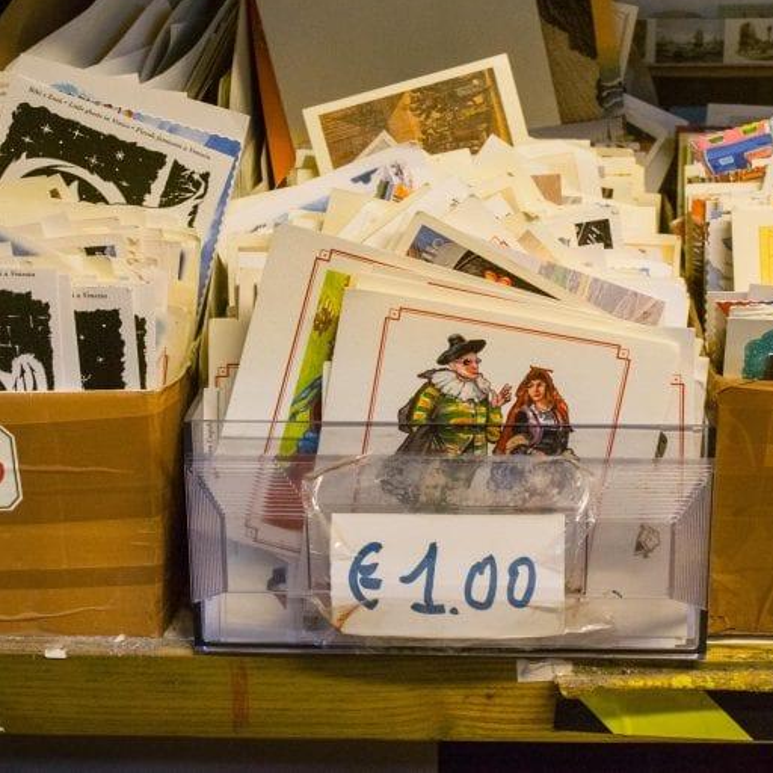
I need the actual distance from the postcard at pixel x=486, y=382 to pixel x=764, y=518, not the on-screen one. (Unit: mm) Leave out the unit. 157
Range to the brown cardboard box at pixel x=3, y=550? (Unit: mm) Leave out the unit. 1155
What is the true 3D distance from the price tag at pixel x=446, y=574 to the clear plastic bin at pixel x=450, y=542? (Unit: mm) Leave out the unit. 17
Depth estimate for the clear plastic bin, please. (Unit: mm) Leave out the unit. 1116
